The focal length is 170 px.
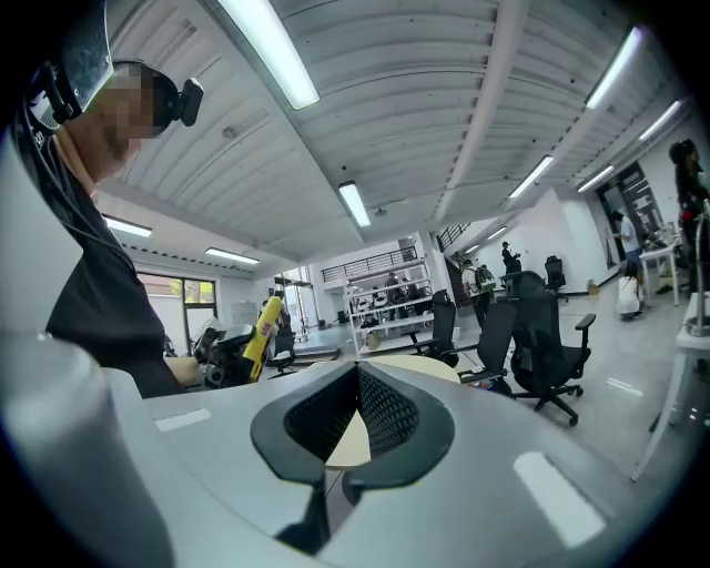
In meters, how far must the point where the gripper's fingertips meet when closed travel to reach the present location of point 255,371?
0.240

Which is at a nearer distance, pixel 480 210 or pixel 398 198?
pixel 398 198

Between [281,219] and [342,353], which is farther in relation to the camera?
[342,353]

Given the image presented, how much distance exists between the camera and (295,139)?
1189 mm

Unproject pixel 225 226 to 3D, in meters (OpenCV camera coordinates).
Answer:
(-2.231, -0.853, 2.354)

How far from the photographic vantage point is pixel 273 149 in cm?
137.9

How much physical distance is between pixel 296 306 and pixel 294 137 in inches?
208.07

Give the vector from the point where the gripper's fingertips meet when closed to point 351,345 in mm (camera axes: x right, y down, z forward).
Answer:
(-162, 1913, 4473)

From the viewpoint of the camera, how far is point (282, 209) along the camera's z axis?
8.002 ft

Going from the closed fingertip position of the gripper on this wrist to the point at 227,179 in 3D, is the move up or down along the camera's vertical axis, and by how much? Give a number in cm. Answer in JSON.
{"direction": "up", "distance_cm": 121.2}

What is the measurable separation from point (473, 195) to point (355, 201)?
9.083 feet

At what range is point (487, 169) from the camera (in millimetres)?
2155

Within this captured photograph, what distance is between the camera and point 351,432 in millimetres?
488

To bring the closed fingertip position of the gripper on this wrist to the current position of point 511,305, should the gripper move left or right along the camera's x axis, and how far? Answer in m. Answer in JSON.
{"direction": "right", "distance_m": 0.965}

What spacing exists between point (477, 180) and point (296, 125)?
10.192ft

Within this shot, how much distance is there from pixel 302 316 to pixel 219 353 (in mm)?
5840

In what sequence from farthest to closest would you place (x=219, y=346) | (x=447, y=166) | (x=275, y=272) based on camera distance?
(x=275, y=272) > (x=447, y=166) > (x=219, y=346)

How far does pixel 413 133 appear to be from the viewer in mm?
1512

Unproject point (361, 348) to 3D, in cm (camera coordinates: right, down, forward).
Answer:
(9.5, 168.4, 372.7)

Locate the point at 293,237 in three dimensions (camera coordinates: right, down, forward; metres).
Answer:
(-1.406, -0.864, 3.515)

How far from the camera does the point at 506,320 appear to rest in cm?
80.8

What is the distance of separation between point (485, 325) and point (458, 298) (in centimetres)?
584.6

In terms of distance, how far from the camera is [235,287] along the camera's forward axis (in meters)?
4.369

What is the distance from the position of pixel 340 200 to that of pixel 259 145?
4.208 ft

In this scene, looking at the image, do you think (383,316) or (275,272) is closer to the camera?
(383,316)

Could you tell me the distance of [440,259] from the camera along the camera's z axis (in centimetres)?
526.0

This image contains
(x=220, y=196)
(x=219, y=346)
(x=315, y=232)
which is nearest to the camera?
(x=219, y=346)
